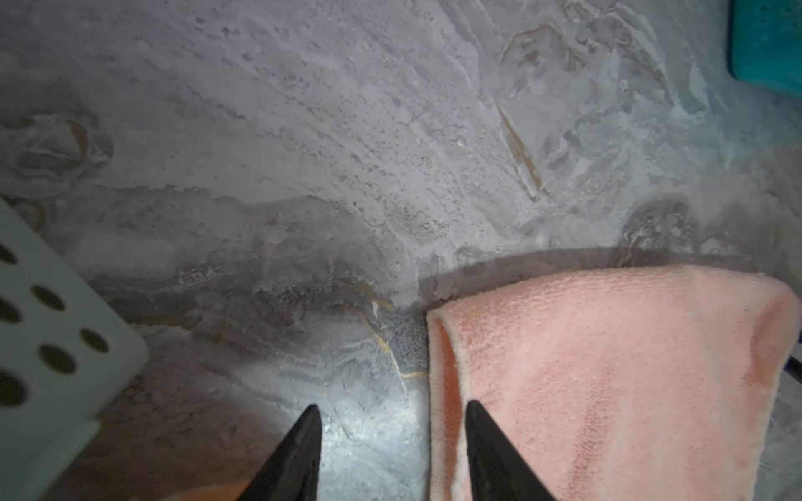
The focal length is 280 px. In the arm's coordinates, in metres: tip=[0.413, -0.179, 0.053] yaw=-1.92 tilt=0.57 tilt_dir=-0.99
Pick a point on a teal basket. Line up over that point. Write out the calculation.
Teal basket: pixel (73, 353)
Spot straight below the gripper: (360, 373)
Gap right in the picture: about -0.082 m
Gap up in the picture: about 0.030 m
Picture right, in the arm's axes = (cos(yaw), sin(yaw)) = (cos(-1.92), sin(-1.92)) = (-0.342, -0.940)
Picture up, in the arm's axes = (-sin(yaw), cos(yaw)) = (0.940, -0.342)
Move = gap right * picture right + gap up * picture up = -0.082 * (-0.342, -0.940) + 0.030 * (0.940, -0.342) = (0.056, 0.067) m
New position = tip + move = (0.413, -0.179) + (0.056, 0.067) = (0.469, -0.112) m
Distance to move = sqrt(0.056^2 + 0.067^2) = 0.087 m
Lined up before moving (within 0.02 m)? 0.087 >= 0.02, so no
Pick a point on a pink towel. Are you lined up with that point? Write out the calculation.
Pink towel: pixel (619, 368)
Spot straight below the gripper: (360, 373)
Gap right in the picture: about 0.176 m
Gap up in the picture: about -0.021 m
Picture right, in the arm's axes = (cos(yaw), sin(yaw)) = (cos(-1.92), sin(-1.92)) = (-0.342, -0.940)
Picture up, in the arm's axes = (-sin(yaw), cos(yaw)) = (0.940, -0.342)
Move = gap right * picture right + gap up * picture up = 0.176 * (-0.342, -0.940) + (-0.021) * (0.940, -0.342) = (-0.080, -0.158) m
New position = tip + move = (0.413, -0.179) + (-0.080, -0.158) = (0.333, -0.337) m
Distance to move = sqrt((-0.080)^2 + (-0.158)^2) = 0.177 m
Lined up (within 0.02 m)? 0.177 >= 0.02, so no
